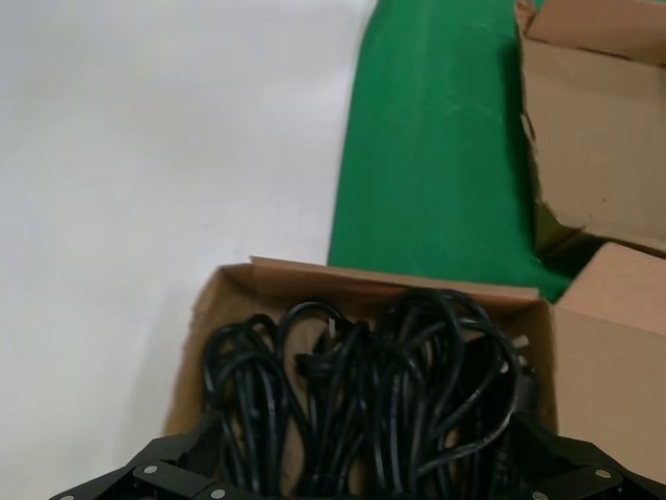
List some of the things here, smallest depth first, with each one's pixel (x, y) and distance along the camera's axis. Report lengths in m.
black cable bundle: [420, 397]; 0.209 m
brown cardboard box: [611, 322]; 0.260 m
brown cardboard box: [232, 294]; 0.266 m
green mat: [433, 181]; 0.334 m
brown cardboard box: [594, 71]; 0.400 m

